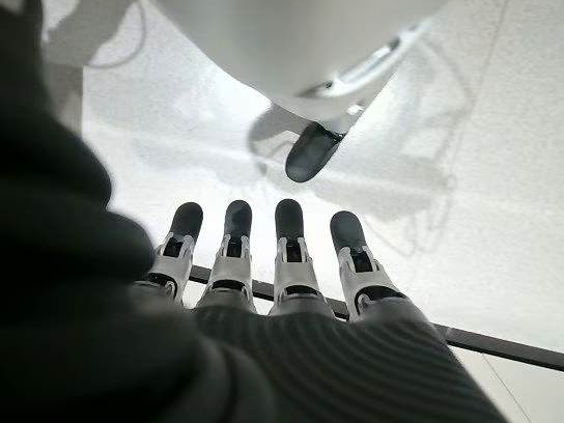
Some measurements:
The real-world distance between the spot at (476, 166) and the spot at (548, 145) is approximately 0.105 m.
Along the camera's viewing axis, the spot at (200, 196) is 0.582 m out.
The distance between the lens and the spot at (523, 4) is 0.487 m.
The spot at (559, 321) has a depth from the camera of 0.608 m.
